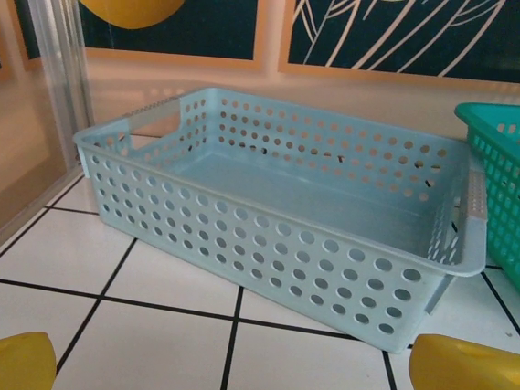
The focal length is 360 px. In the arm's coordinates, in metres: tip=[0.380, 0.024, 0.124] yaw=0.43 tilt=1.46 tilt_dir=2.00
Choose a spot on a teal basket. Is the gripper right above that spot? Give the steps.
Teal basket: pixel (490, 142)
Going straight down, the gripper lands: below the image
Gap right in the image ≈ 0.201 m
Gap up in the image ≈ 0.206 m
Image right, in the arm's axes = (cos(yaw), sin(yaw)) = (cos(0.43), sin(0.43)) = (0.909, 0.417)
Image up, in the arm's axes = (-sin(yaw), cos(yaw)) = (-0.417, 0.909)
Move = gap right * image right + gap up * image up = 0.201 * (0.909, 0.417) + 0.206 * (-0.417, 0.909) = (0.097, 0.271) m
Target = tip + move = (0.380, 0.024) + (0.097, 0.271) = (0.477, 0.295) m
Distance to move = sqrt(0.097^2 + 0.271^2) = 0.288 m
Lined up (within 0.02 m)? 0.288 >= 0.02, so no
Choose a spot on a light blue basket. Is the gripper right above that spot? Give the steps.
Light blue basket: pixel (317, 209)
Going straight down, the gripper lands: below the image
Gap right in the image ≈ 0.094 m
Gap up in the image ≈ 0.253 m
Image right, in the arm's axes = (cos(yaw), sin(yaw)) = (cos(0.43), sin(0.43)) = (0.909, 0.417)
Image up, in the arm's axes = (-sin(yaw), cos(yaw)) = (-0.417, 0.909)
Move = gap right * image right + gap up * image up = 0.094 * (0.909, 0.417) + 0.253 * (-0.417, 0.909) = (-0.020, 0.269) m
Target = tip + move = (0.380, 0.024) + (-0.020, 0.269) = (0.360, 0.293) m
Distance to move = sqrt((-0.020)^2 + 0.269^2) = 0.270 m
Lined up (within 0.02 m)? 0.270 >= 0.02, so no
